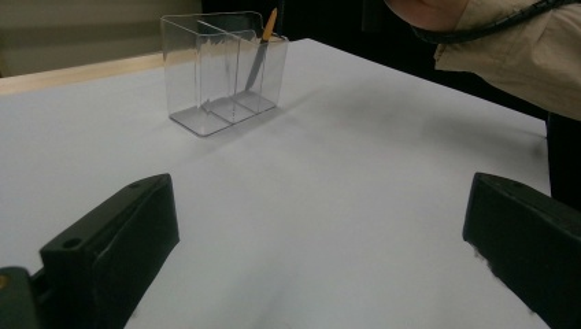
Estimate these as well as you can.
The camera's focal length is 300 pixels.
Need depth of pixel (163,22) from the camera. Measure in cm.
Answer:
~26.3 cm
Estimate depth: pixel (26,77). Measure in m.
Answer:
~0.378 m
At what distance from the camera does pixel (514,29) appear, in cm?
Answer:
~31.0 cm
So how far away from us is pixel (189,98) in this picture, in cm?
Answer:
~28.6 cm
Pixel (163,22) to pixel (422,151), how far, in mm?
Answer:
~308 mm
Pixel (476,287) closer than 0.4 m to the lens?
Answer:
Yes
